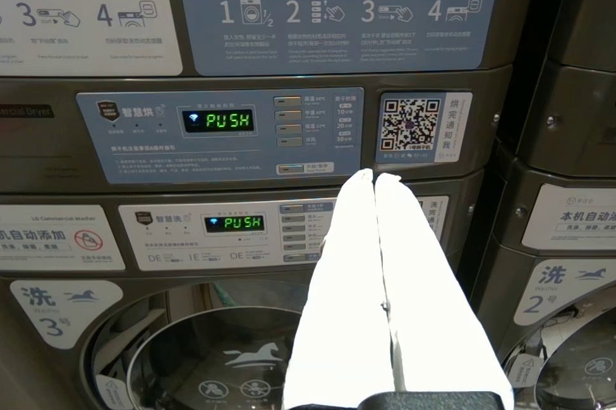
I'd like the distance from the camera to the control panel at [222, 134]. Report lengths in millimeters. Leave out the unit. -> 434
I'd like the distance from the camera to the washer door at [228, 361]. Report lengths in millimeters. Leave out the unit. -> 707
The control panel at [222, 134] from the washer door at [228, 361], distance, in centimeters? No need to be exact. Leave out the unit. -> 43
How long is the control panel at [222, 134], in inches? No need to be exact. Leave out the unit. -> 11
